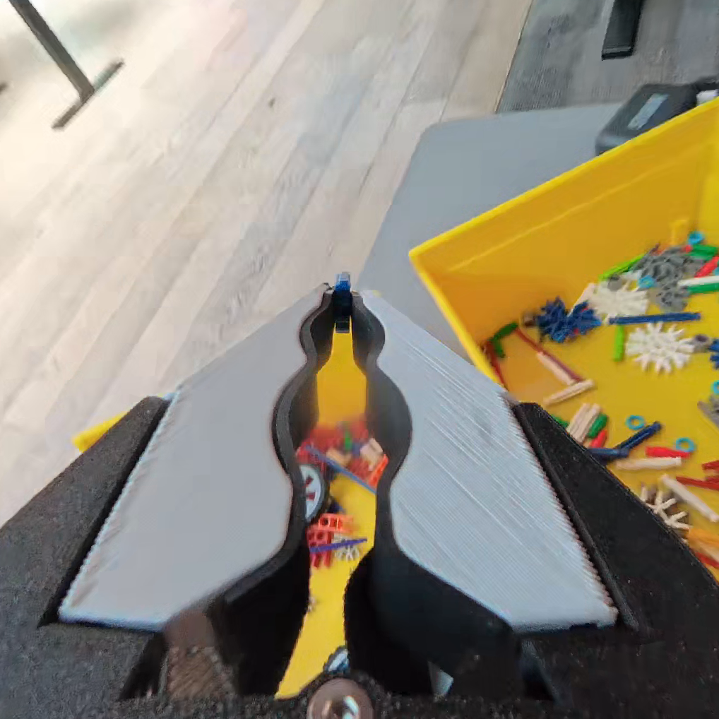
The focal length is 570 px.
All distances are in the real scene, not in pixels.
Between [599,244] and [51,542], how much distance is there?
0.389m

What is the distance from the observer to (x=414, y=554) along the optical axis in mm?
72

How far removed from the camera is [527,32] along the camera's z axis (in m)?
1.911

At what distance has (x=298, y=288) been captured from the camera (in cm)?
154.6

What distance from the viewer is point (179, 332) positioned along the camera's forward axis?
1596mm

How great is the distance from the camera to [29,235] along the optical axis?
7.250 ft

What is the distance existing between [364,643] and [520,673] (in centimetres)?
26.1

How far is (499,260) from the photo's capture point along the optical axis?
1.223ft

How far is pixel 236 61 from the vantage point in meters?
2.542

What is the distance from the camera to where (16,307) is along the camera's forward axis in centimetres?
194.9

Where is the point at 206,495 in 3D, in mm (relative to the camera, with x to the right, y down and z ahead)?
(-21, 19, 79)

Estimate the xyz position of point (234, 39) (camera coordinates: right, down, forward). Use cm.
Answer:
(-60.4, -152.5, 270.0)

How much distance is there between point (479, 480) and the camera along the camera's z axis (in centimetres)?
8.2

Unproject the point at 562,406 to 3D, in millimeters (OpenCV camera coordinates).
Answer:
(131, 31, 370)
